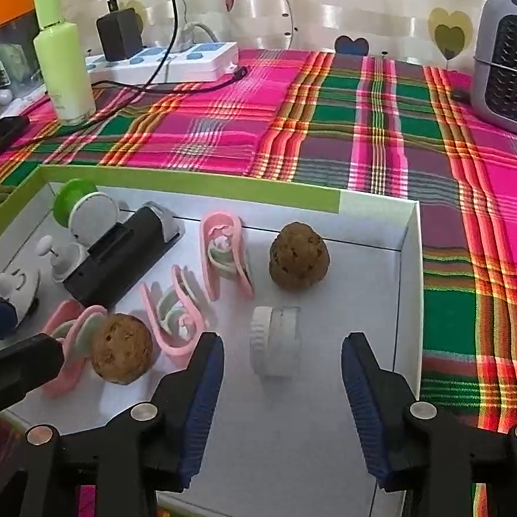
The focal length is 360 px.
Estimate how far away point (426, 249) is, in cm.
18.4
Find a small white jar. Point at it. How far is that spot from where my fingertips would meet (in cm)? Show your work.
Where the fingertips would meet: at (281, 351), depth ≈ 12.9 cm
Small white jar: at (276, 340), depth ≈ 13.6 cm
Forward = object depth − fingertip depth = 13.6 − 12.9 = 0.7 cm
Right of the fingertips ≈ -0.2 cm
Down from the fingertips ≈ -0.3 cm
Total distance = √(forward² + right² + down²) = √(0.7² + (-0.2)² + (-0.3)²) = 0.8 cm
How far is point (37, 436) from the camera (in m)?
0.061
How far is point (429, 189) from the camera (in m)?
0.217
